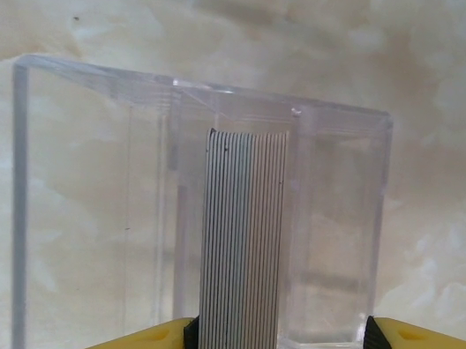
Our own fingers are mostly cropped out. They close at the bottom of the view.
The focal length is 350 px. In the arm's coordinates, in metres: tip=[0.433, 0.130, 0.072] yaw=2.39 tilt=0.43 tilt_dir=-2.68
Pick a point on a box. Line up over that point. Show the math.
Box: at (88, 209)
Spot straight below the gripper: (284, 334)
Offset right in the picture ≈ -0.070 m
Offset up in the picture ≈ 0.031 m
Picture right, in the arm's axes = (cos(yaw), sin(yaw)) = (cos(2.39), sin(2.39)) = (-0.731, 0.683)
Picture up, in the arm's axes = (-sin(yaw), cos(yaw)) = (-0.683, -0.731)
Move = offset right × picture right + offset up × picture up = -0.070 × (-0.731, 0.683) + 0.031 × (-0.683, -0.731) = (0.030, -0.070) m
Target = tip + move = (0.433, 0.130) + (0.030, -0.070) = (0.463, 0.060) m
Length of the move = √(0.030² + (-0.070)²) = 0.076 m
Lined up before moving (within 0.02 m)? 0.076 ≥ 0.02, so no
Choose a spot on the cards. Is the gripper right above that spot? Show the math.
Cards: at (246, 253)
Spot straight below the gripper: (284, 334)
Offset right in the picture ≈ -0.010 m
Offset up in the picture ≈ 0.024 m
Picture right, in the arm's axes = (cos(yaw), sin(yaw)) = (cos(2.39), sin(2.39)) = (-0.731, 0.683)
Picture up, in the arm's axes = (-sin(yaw), cos(yaw)) = (-0.683, -0.731)
Move = offset right × picture right + offset up × picture up = -0.010 × (-0.731, 0.683) + 0.024 × (-0.683, -0.731) = (-0.009, -0.024) m
Target = tip + move = (0.433, 0.130) + (-0.009, -0.024) = (0.424, 0.106) m
Length of the move = √((-0.009)² + (-0.024)²) = 0.026 m
Lined up (within 0.02 m)? 0.026 ≥ 0.02, so no
